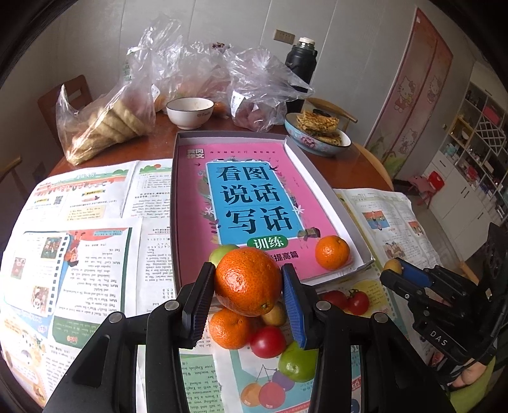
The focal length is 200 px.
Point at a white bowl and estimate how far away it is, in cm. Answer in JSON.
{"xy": [187, 113], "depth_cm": 36.0}
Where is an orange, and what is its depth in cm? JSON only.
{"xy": [247, 277], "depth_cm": 10.0}
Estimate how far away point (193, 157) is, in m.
0.321
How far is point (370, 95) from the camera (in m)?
1.097
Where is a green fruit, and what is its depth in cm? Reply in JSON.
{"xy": [297, 363], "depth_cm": 12.6}
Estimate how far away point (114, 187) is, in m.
0.257
